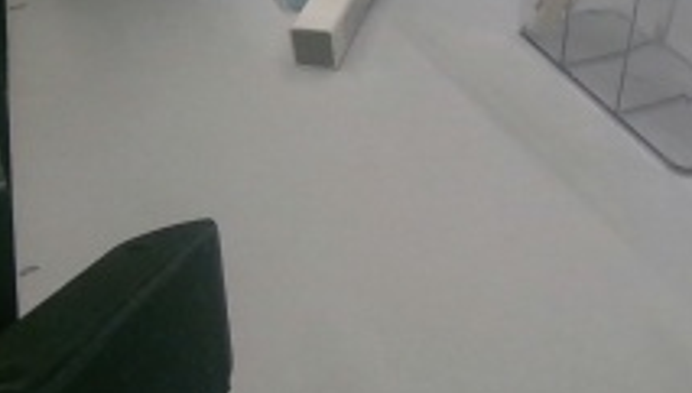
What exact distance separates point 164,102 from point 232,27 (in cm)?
6.6

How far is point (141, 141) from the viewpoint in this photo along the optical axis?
28.1 cm

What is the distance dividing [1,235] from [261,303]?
235mm

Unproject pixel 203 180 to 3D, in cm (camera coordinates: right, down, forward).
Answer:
(-4.9, -0.6, 26.1)

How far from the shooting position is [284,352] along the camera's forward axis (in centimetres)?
20.0

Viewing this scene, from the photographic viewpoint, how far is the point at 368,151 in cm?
26.8

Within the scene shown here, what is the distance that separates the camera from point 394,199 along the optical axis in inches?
9.65

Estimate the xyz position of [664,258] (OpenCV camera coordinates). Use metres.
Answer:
(0.102, 0.020, 0.213)

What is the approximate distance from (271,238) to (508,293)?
0.078m

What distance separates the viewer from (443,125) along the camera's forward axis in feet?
0.909

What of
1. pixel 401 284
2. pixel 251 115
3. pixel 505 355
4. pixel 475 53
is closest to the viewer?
pixel 505 355

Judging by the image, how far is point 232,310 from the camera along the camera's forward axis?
21.1 cm

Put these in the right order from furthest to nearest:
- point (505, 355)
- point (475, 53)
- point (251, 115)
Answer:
point (475, 53), point (251, 115), point (505, 355)

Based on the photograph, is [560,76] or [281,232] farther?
[560,76]

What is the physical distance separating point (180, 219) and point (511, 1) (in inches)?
8.25

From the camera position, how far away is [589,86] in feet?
0.929

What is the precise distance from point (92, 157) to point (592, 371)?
0.630 ft

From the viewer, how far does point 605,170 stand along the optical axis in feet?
0.817

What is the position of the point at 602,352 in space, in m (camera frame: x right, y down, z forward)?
(0.072, 0.044, 0.188)

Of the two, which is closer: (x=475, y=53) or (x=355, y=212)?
(x=355, y=212)

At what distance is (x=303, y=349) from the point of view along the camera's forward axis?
20.0cm

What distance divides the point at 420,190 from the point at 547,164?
5.0cm
